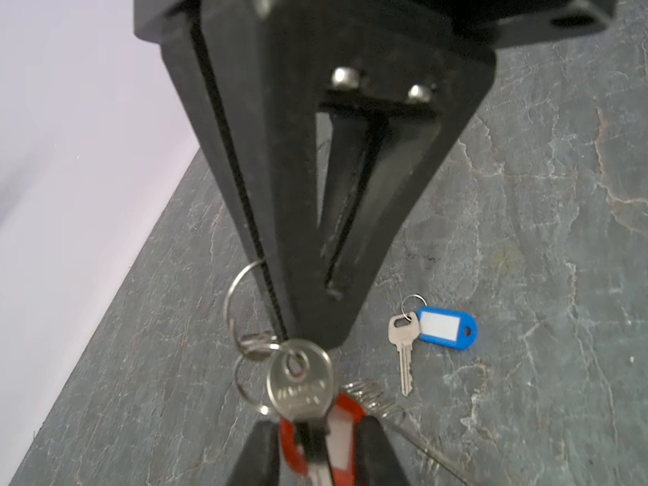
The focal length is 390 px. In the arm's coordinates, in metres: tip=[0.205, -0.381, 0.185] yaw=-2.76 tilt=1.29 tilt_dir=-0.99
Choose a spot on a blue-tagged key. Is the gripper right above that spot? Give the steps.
Blue-tagged key: pixel (448, 327)
Spot straight below the gripper: (304, 446)
Error right in the image ~ 0.006 m
Error up in the image ~ 0.101 m
Image right, in the arm's axes = (cos(yaw), sin(yaw)) = (cos(-2.76), sin(-2.76)) = (-0.928, -0.372)
Image up, in the arm's axes = (-sin(yaw), cos(yaw)) = (0.372, -0.928)
Move = error right * image right + error up * image up = 0.006 * (-0.928, -0.372) + 0.101 * (0.372, -0.928) = (0.032, -0.096) m
Goal = tip + move = (0.205, -0.381) + (0.032, -0.096) = (0.237, -0.477) m
Distance to move = sqrt(0.032**2 + (-0.096)**2) = 0.101 m
Lined up (within 0.02 m)? 0.101 >= 0.02, so no
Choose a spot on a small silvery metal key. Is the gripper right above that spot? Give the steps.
Small silvery metal key: pixel (402, 334)
Spot straight below the gripper: (304, 446)
Error right in the image ~ -0.026 m, ignoring height (the point only appears right of the landing spot because of the viewpoint)
Error up in the image ~ 0.109 m
Image right, in the arm's axes = (cos(yaw), sin(yaw)) = (cos(-2.76), sin(-2.76)) = (-0.928, -0.372)
Image up, in the arm's axes = (-sin(yaw), cos(yaw)) = (0.372, -0.928)
Move = error right * image right + error up * image up = -0.026 * (-0.928, -0.372) + 0.109 * (0.372, -0.928) = (0.065, -0.091) m
Goal = tip + move = (0.205, -0.381) + (0.065, -0.091) = (0.270, -0.472) m
Distance to move = sqrt(0.065**2 + (-0.091)**2) = 0.112 m
Lined up (within 0.02 m)? 0.112 >= 0.02, so no
